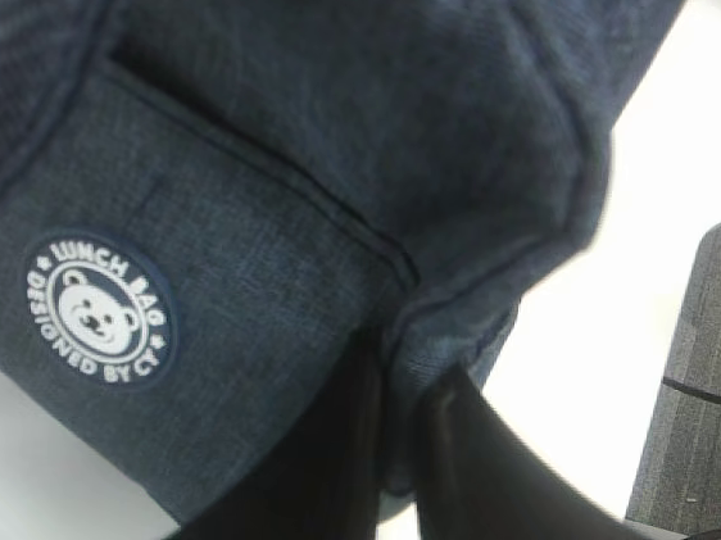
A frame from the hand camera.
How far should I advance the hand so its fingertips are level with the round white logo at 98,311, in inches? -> 0.6 inches.
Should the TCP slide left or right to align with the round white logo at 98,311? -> Left.
